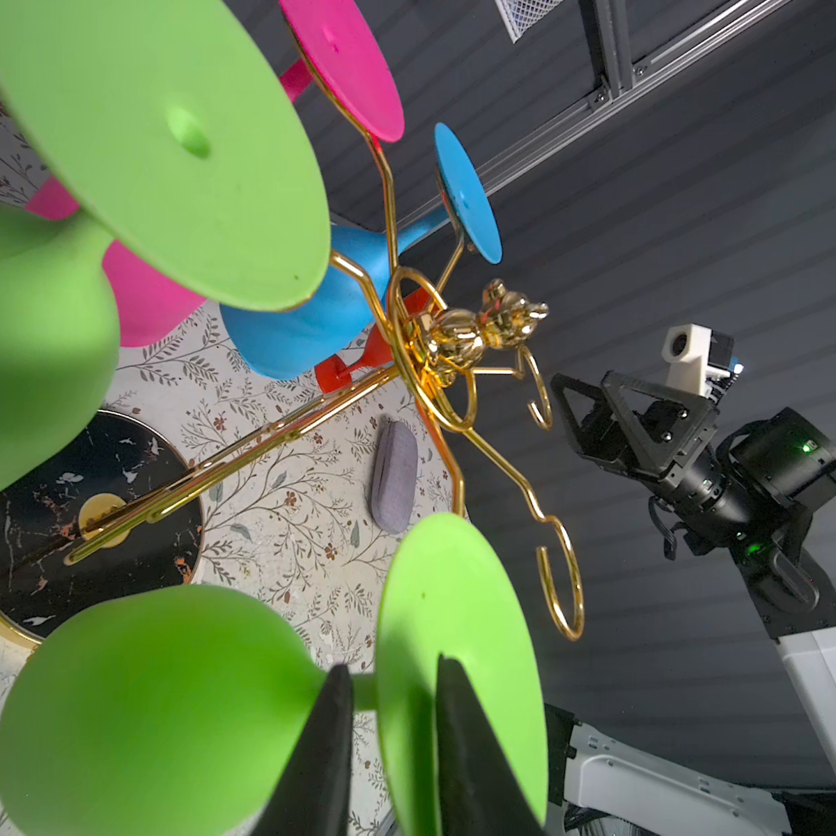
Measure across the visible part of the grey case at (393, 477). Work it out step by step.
Actual size ≈ 15.0 cm
Edge pixels: (387, 531), (401, 422)
Apparent size = √((401 - 387)² + (531 - 422)²) = 110 px
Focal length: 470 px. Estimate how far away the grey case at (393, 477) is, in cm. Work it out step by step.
Depth = focal length × actual size / apparent size = 470 × 15.0 / 110 = 64.1 cm
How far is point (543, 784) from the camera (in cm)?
11.9
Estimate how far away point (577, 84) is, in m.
0.71
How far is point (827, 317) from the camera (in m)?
0.63
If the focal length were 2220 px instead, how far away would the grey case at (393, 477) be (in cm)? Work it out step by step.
Depth = focal length × actual size / apparent size = 2220 × 15.0 / 110 = 302.7 cm
